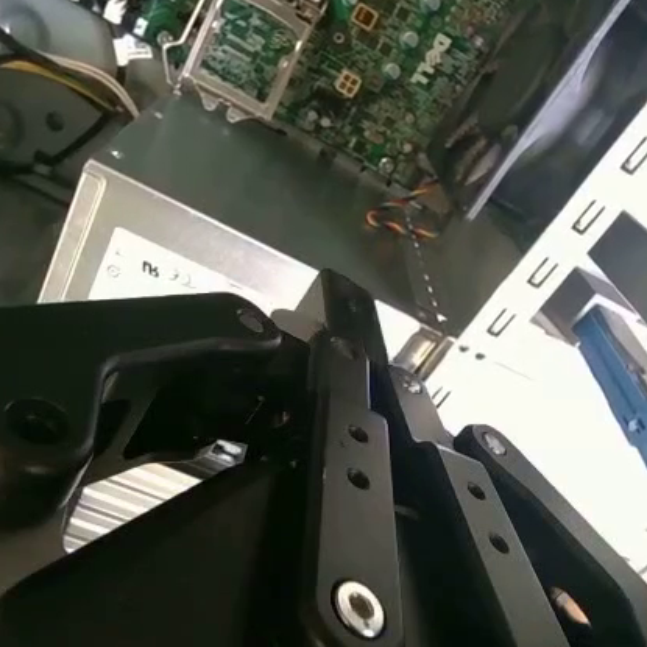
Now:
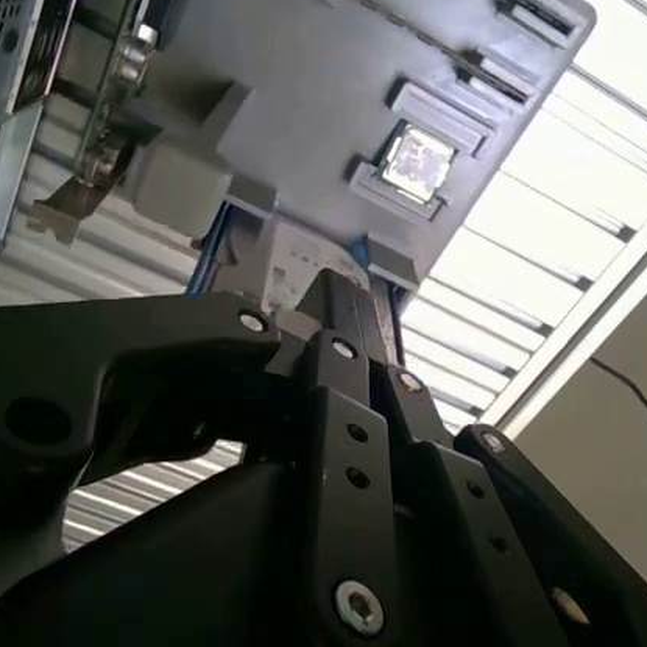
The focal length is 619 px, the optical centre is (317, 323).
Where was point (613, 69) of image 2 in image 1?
out of view
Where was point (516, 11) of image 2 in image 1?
out of view
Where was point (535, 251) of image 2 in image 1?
out of view
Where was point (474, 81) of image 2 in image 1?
out of view
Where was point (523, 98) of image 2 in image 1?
out of view
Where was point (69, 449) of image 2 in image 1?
on the gripper
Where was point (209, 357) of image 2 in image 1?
on the gripper
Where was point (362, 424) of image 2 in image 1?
on the gripper
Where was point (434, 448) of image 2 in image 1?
on the gripper
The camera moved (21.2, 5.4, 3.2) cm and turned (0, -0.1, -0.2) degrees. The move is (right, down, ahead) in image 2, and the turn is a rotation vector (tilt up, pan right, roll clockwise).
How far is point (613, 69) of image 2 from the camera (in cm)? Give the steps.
In image 1: out of view, so can't triangulate
Depth by eye ~ 32.8 cm
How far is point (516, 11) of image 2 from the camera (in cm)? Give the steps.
In image 1: out of view, so can't triangulate
Depth by eye ~ 28.7 cm
